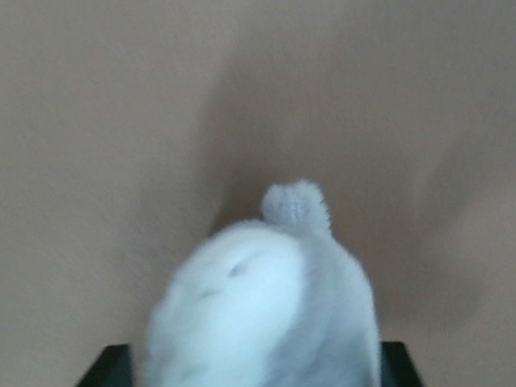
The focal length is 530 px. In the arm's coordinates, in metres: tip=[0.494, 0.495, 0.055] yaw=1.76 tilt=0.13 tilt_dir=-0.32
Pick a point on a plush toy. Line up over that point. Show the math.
Plush toy: at (264, 364)
Going straight down, the gripper lands at: (255, 360)
Offset right in the image ≈ 0.005 m
Offset up in the image ≈ 0.016 m
Image right, in the arm's axes = (cos(yaw), sin(yaw)) = (cos(1.76), sin(1.76)) = (-0.188, 0.982)
Image up, in the arm's axes = (-sin(yaw), cos(yaw)) = (-0.982, -0.188)
Move = offset right × image right + offset up × image up = 0.005 × (-0.188, 0.982) + 0.016 × (-0.982, -0.188) = (-0.017, 0.002) m
Goal = tip + move = (0.494, 0.495) + (-0.017, 0.002) = (0.477, 0.497) m
Distance to move = √((-0.017)² + 0.002²) = 0.017 m
Lined up to begin with (within 0.02 m)? 0.017 < 0.02, so yes
